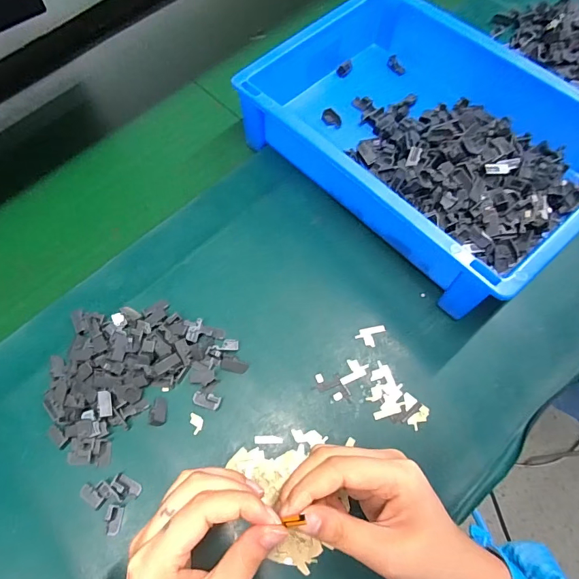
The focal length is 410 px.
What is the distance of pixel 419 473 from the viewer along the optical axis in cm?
24.3

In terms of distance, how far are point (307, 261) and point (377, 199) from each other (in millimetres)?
81

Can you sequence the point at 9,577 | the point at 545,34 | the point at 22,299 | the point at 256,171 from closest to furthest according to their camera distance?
the point at 9,577
the point at 22,299
the point at 256,171
the point at 545,34

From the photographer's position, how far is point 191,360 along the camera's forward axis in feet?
1.08

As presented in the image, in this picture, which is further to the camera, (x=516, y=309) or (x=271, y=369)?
(x=516, y=309)

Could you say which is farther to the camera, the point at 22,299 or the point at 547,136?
the point at 547,136

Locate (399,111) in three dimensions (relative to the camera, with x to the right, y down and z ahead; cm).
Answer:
(10.9, -17.8, 44.9)

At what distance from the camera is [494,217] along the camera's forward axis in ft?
1.23

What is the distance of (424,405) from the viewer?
0.33m

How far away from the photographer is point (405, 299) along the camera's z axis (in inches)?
14.96

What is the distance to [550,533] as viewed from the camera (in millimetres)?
917

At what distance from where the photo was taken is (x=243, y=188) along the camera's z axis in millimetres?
410

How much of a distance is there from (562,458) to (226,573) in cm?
106.0

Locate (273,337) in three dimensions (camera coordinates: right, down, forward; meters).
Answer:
(-0.015, 0.043, 0.350)

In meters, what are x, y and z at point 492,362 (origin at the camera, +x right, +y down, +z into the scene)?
(0.170, 0.064, 0.356)

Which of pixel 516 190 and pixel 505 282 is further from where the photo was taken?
pixel 516 190

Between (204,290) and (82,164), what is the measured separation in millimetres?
211

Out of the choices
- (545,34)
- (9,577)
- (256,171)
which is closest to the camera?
(9,577)

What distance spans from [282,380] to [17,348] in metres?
0.23

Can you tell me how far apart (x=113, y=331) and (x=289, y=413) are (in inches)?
6.42

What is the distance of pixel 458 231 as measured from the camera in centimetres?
37.1

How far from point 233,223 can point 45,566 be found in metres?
0.32

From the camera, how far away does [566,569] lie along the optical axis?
88.6 cm
